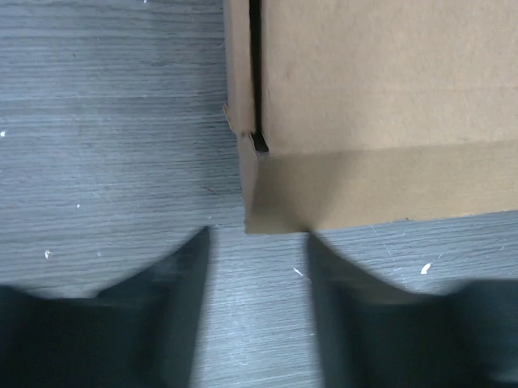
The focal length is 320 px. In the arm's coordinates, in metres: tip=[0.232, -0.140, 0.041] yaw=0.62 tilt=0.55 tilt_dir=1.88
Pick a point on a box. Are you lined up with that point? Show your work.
Box: at (371, 111)
Going straight down, the gripper lands at: (244, 205)
Error right in the image ≈ 0.032 m
Error up in the image ≈ 0.058 m
Image right, in the arm's axes = (cos(yaw), sin(yaw)) = (cos(0.62), sin(0.62)) = (0.814, 0.581)
Image up, in the arm's axes = (-sin(yaw), cos(yaw)) = (-0.581, 0.814)
Move = error right × image right + error up × image up = 0.032 × (0.814, 0.581) + 0.058 × (-0.581, 0.814) = (-0.008, 0.066) m
Goal = tip + move = (0.232, -0.140) + (-0.008, 0.066) = (0.224, -0.074) m
Length of the move = √((-0.008)² + 0.066²) = 0.066 m
Lined up (within 0.02 m)? 0.066 ≥ 0.02, so no
